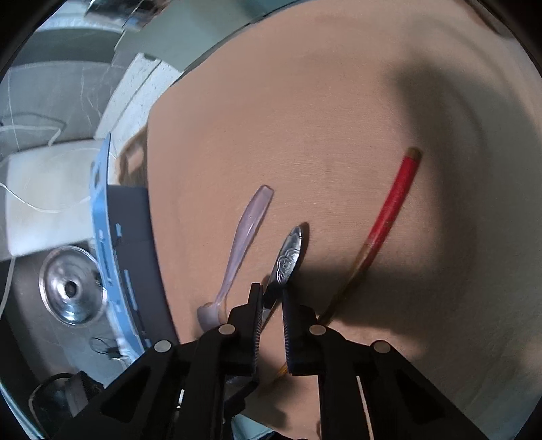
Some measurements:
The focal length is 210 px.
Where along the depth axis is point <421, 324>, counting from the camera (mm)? about 78 millimeters
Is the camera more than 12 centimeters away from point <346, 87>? nope
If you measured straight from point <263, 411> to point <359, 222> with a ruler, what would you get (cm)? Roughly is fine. about 21 centimeters
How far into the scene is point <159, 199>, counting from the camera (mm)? about 200 millimeters
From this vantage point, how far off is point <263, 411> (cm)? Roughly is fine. about 16 centimeters
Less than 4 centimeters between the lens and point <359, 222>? nope
